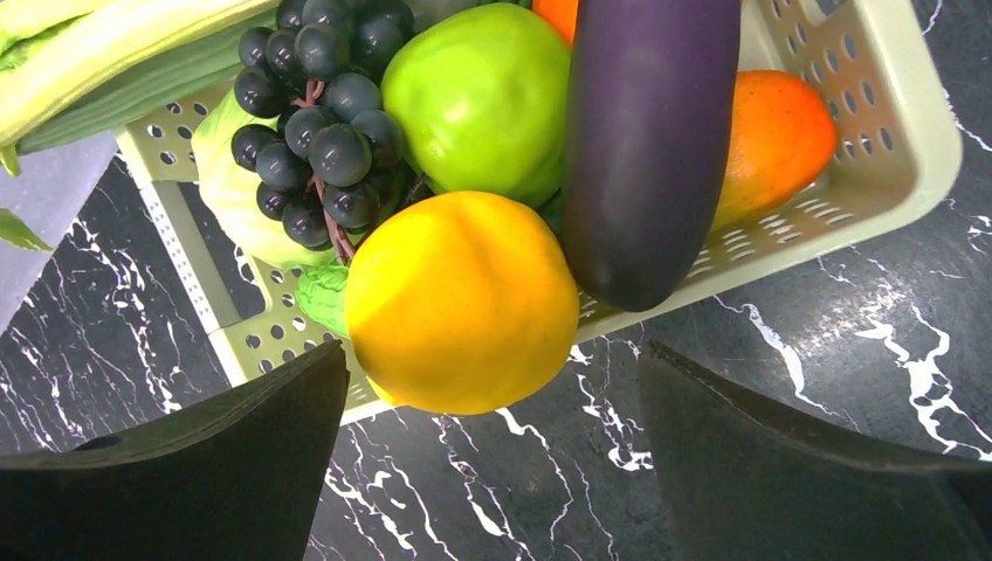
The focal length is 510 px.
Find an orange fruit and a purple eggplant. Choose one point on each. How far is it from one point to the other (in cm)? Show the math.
Orange fruit: pixel (777, 134), depth ~ 17.0 cm
Purple eggplant: pixel (642, 142), depth ~ 13.9 cm
Difference across the image ~ 5.6 cm
Depth difference = 17.0 - 13.9 = 3.1 cm
Straight-line distance = sqrt(difference across the image**2 + depth difference**2) = sqrt(5.6**2 + 3.1**2) = 6.4 cm
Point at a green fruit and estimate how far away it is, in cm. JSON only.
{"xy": [481, 98], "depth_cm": 16.1}
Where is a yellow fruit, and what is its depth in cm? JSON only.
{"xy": [461, 302], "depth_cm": 13.6}
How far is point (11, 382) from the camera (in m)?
0.480
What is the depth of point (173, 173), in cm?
25.4
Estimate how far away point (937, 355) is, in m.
0.214
